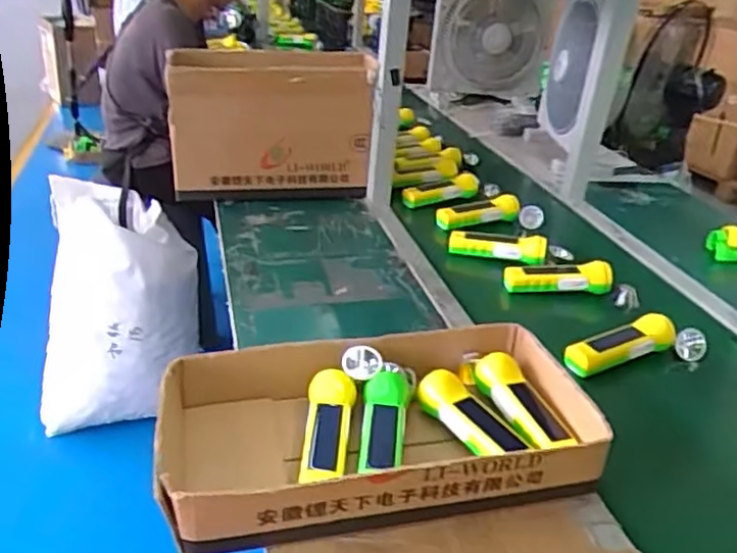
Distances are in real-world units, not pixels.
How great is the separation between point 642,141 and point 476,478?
72.60 inches

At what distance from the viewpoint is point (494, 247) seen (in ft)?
3.73

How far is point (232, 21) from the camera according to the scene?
8.674 feet

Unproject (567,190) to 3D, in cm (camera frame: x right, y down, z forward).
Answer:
(46.0, -20.0, 155.4)

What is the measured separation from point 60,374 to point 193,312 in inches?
14.01

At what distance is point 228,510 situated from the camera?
559mm

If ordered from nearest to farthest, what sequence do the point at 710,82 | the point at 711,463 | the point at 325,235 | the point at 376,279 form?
the point at 711,463 → the point at 376,279 → the point at 325,235 → the point at 710,82

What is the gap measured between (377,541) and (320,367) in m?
0.21

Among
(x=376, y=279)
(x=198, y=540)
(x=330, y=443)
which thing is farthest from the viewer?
(x=376, y=279)

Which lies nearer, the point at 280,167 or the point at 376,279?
the point at 376,279

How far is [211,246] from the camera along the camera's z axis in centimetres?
205.2

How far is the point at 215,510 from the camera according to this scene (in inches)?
21.88

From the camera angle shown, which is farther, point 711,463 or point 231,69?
point 231,69

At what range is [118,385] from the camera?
1.64 metres

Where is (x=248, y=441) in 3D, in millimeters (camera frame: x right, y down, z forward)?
(-137, 188, 766)

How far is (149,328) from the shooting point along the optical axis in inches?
63.22

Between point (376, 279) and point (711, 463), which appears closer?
point (711, 463)

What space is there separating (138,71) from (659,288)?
51.81 inches

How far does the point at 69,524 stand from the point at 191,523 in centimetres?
125.5

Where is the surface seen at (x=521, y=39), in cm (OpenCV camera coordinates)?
(47.6, -74.0, 209.2)

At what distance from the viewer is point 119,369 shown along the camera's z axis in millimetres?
1631

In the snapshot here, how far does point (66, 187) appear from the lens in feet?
5.61

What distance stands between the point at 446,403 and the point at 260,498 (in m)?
0.24
